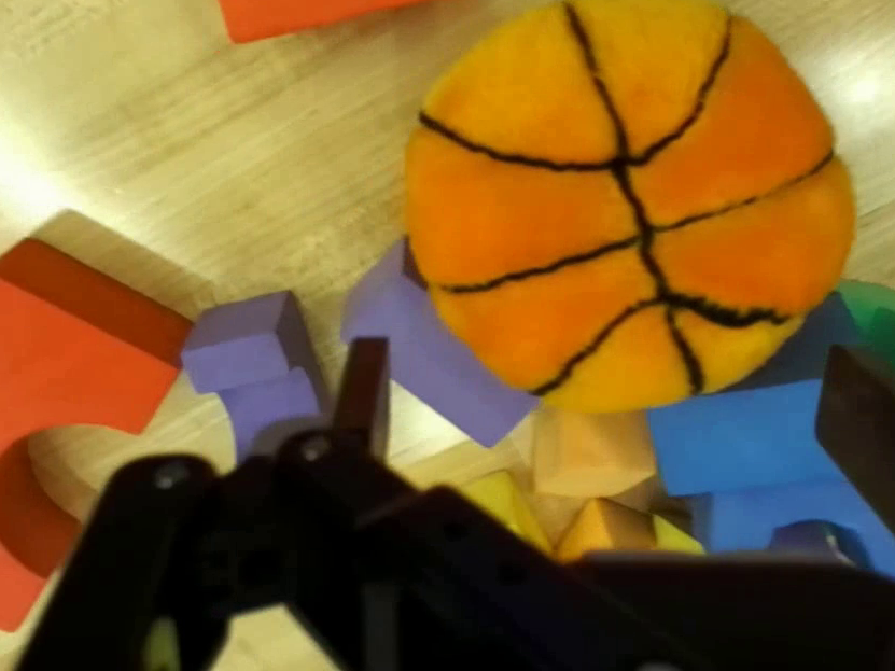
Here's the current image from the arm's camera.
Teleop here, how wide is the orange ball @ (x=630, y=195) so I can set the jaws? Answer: Somewhere near 12.5cm.
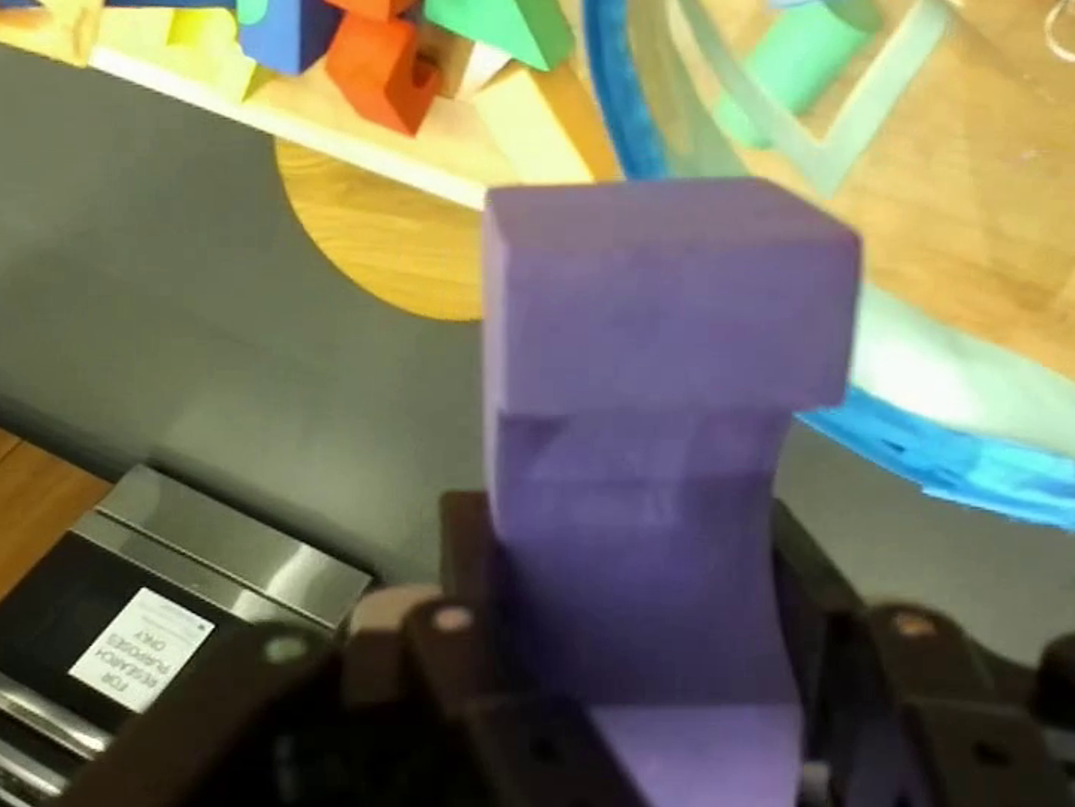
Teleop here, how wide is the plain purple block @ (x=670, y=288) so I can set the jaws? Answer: Somewhere near 4.2cm.
